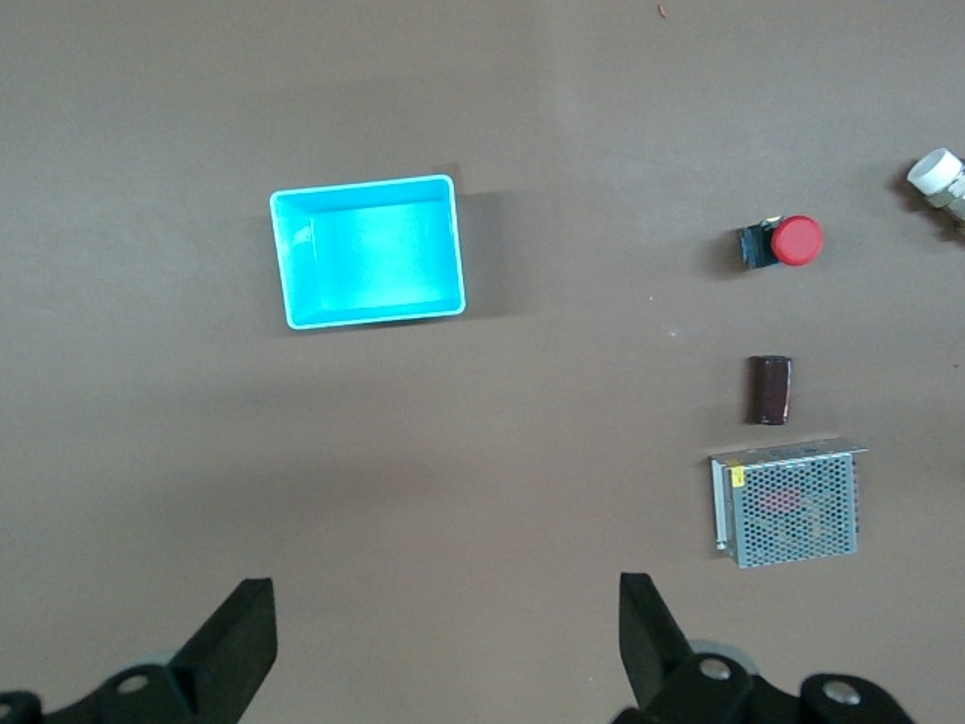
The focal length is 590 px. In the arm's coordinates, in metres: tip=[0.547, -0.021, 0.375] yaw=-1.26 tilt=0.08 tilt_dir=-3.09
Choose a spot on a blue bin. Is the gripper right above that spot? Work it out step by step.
Blue bin: pixel (367, 249)
Spot straight below the gripper: (485, 366)
Offset right in the picture ≈ -0.104 m
Offset up in the picture ≈ 0.109 m
Picture right, in the arm's axes = (cos(yaw), sin(yaw)) = (cos(-1.26), sin(-1.26)) = (0.306, -0.952)
Picture up, in the arm's axes = (-sin(yaw), cos(yaw)) = (0.952, 0.306)
Move = offset right × picture right + offset up × picture up = -0.104 × (0.306, -0.952) + 0.109 × (0.952, 0.306) = (0.072, 0.132) m
New position = tip + move = (0.547, -0.021) + (0.072, 0.132) = (0.619, 0.111) m
Length of the move = √(0.072² + 0.132²) = 0.150 m
Lined up (within 0.02 m)? 0.150 ≥ 0.02, so no
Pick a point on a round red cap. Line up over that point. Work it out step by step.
Round red cap: pixel (795, 242)
Spot straight below the gripper: (485, 366)
Offset right in the picture ≈ 0.246 m
Offset up in the picture ≈ 0.107 m
Picture right, in the arm's axes = (cos(yaw), sin(yaw)) = (cos(-1.26), sin(-1.26)) = (0.306, -0.952)
Picture up, in the arm's axes = (-sin(yaw), cos(yaw)) = (0.952, 0.306)
Move = offset right × picture right + offset up × picture up = 0.246 × (0.306, -0.952) + 0.107 × (0.952, 0.306) = (0.177, -0.201) m
New position = tip + move = (0.547, -0.021) + (0.177, -0.201) = (0.724, -0.222) m
Length of the move = √(0.177² + (-0.201)²) = 0.268 m
Lined up before moving (within 0.02 m)? 0.268 ≥ 0.02, so no
